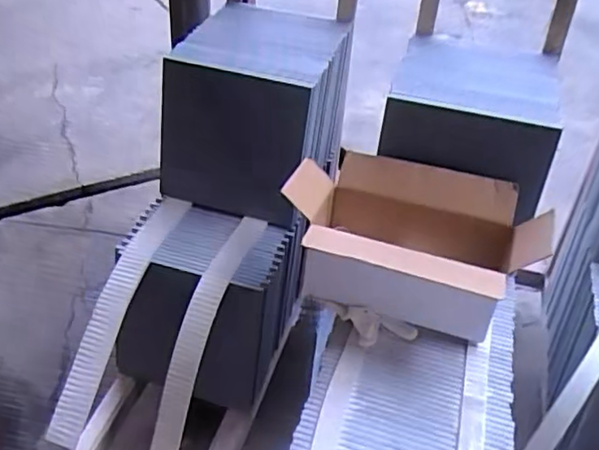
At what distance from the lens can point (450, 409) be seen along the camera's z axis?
0.977m

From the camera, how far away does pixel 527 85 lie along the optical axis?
1.288m

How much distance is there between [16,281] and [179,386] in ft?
2.901

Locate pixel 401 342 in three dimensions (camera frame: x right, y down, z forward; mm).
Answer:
(174, 199, 1077)

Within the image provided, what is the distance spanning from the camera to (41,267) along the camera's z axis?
1.881 m

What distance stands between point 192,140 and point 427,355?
64.9 cm

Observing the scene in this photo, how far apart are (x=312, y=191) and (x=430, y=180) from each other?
0.215m

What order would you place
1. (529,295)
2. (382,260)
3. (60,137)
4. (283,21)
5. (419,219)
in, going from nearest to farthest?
(382,260) < (419,219) < (283,21) < (529,295) < (60,137)

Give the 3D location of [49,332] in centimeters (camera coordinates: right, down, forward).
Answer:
(-68.0, 29.2, 168.1)

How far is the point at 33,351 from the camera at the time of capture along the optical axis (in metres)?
1.642

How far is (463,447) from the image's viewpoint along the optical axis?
93.3cm

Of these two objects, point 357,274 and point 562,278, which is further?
point 562,278

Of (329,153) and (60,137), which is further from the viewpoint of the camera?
(60,137)

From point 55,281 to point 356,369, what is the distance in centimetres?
114.9

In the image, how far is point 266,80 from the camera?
117.5 cm

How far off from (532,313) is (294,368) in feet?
2.519

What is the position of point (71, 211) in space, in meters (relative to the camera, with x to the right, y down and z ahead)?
(-0.777, -0.044, 2.095)

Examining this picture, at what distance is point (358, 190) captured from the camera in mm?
1159

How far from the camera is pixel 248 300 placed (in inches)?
47.64

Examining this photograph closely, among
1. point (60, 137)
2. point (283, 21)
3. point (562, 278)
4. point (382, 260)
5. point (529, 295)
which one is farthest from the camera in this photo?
point (60, 137)

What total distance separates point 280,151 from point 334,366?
18.54 inches

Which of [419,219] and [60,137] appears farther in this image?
[60,137]

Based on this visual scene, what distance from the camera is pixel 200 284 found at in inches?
47.41
